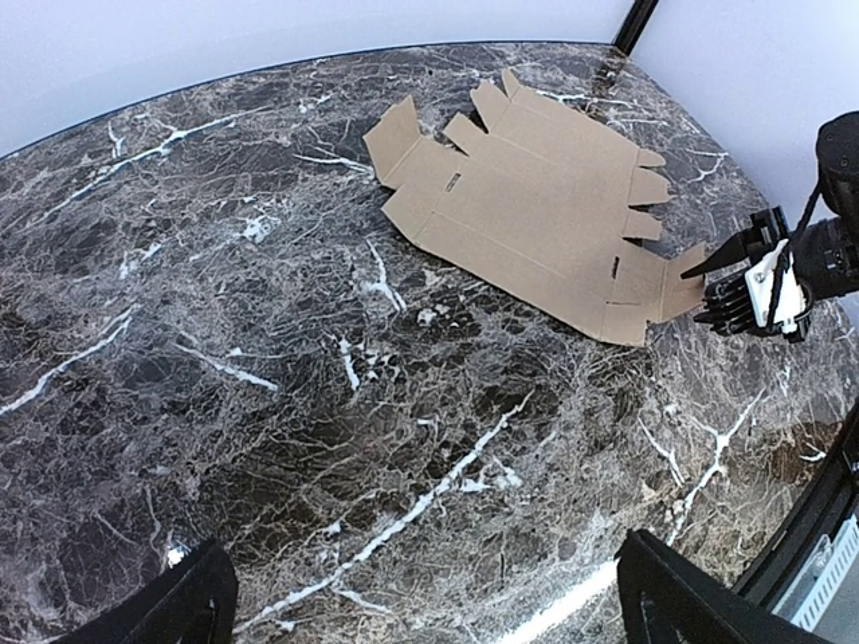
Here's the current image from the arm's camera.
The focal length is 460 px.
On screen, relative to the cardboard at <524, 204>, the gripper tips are lower.
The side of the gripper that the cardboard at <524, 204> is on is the right.
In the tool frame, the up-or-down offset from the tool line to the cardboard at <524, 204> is 1.9 centimetres up.
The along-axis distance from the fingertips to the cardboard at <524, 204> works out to 37.6 centimetres.
